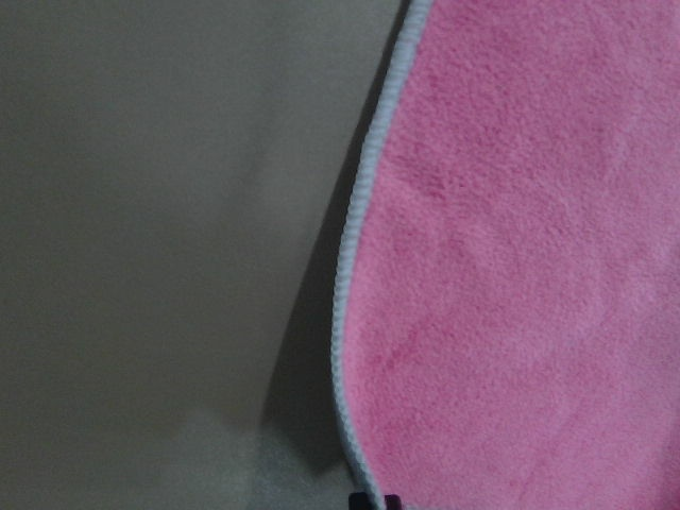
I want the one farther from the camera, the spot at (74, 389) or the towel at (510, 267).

the towel at (510, 267)

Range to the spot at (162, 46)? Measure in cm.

about 13.0 centimeters

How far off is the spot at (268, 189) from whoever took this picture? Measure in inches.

about 5.9 inches

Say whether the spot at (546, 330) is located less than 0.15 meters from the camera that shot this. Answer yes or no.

no

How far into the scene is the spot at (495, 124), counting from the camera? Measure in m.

about 0.177 meters

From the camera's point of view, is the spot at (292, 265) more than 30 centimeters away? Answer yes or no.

no

